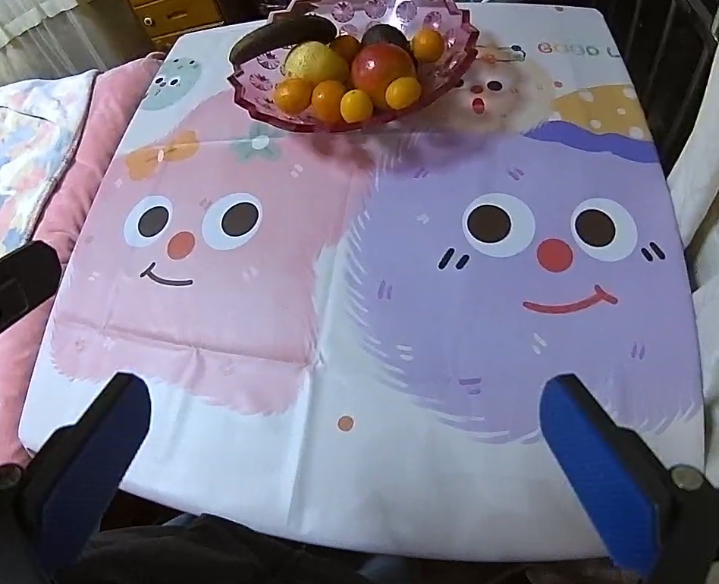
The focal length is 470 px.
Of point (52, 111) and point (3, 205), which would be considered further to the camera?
point (52, 111)

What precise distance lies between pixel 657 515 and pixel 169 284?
0.449m

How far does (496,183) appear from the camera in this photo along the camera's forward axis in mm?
417

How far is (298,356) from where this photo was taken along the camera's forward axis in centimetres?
38.5

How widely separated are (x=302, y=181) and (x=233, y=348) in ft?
0.597

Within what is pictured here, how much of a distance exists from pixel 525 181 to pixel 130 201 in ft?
1.447

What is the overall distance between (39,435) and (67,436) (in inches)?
17.03

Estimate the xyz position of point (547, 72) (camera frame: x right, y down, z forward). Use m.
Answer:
(0.223, -0.250, 0.465)

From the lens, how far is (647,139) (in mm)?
405

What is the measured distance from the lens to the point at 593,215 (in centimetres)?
38.5

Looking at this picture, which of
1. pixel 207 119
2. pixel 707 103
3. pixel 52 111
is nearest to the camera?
pixel 707 103

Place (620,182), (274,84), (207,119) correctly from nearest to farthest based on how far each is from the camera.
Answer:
(620,182)
(274,84)
(207,119)

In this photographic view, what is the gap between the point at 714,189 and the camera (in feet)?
0.960

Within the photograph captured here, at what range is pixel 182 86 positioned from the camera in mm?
575

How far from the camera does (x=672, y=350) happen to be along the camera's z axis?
32.2 cm

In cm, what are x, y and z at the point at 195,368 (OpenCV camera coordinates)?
(-14.7, 7.2, 39.7)

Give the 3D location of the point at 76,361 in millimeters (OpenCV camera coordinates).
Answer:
(-297, 81, 423)

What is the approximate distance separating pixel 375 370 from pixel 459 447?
0.091 meters

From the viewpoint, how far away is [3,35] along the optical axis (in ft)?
3.895

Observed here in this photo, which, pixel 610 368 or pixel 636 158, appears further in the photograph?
pixel 636 158

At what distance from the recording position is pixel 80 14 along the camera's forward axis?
3.872 feet

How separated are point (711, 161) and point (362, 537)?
15.60 inches

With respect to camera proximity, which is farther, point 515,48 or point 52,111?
point 52,111
